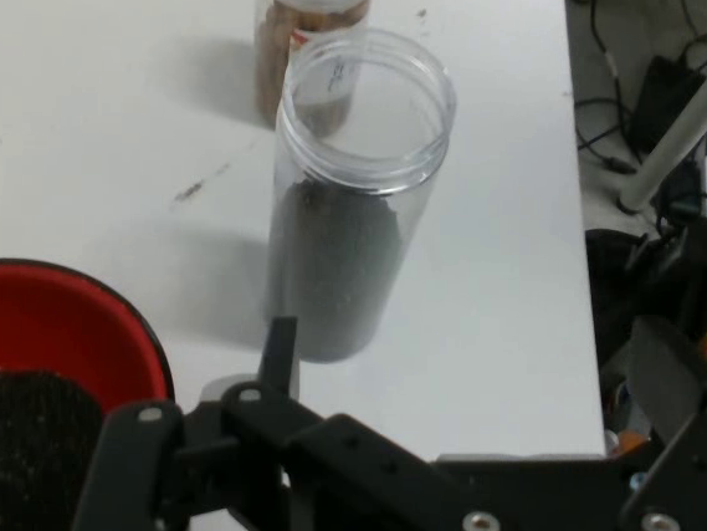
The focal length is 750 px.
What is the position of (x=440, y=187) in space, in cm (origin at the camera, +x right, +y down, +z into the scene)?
(5.5, -4.9, 47.1)

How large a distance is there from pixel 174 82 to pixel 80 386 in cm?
20.9

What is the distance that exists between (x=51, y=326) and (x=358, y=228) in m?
0.17

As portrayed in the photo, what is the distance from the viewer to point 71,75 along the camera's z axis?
0.47 metres

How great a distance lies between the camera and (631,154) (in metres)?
1.23

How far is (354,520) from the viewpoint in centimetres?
10.9

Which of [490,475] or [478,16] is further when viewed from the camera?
[478,16]

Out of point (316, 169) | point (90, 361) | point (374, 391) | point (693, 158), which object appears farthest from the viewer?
point (693, 158)

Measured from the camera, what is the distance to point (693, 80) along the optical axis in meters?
1.27

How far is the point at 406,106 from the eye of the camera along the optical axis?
0.28 m

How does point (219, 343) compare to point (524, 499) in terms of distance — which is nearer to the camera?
point (524, 499)

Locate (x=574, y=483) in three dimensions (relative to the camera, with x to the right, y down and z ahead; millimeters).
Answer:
(33, 33, 115)

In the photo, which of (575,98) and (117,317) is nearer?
(117,317)

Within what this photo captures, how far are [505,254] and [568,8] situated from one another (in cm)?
107.0

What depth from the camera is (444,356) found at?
416 millimetres

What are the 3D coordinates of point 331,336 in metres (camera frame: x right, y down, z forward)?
(-0.011, 0.036, 0.377)

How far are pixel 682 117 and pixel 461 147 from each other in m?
0.64

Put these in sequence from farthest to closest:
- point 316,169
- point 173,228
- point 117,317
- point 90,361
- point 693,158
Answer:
point 693,158 → point 173,228 → point 90,361 → point 117,317 → point 316,169

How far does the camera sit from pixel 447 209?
46.3 cm

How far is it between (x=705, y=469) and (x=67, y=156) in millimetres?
412

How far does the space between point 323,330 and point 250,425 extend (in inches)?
9.47

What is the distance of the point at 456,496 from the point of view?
10.1 centimetres

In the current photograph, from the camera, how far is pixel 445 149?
0.27 metres
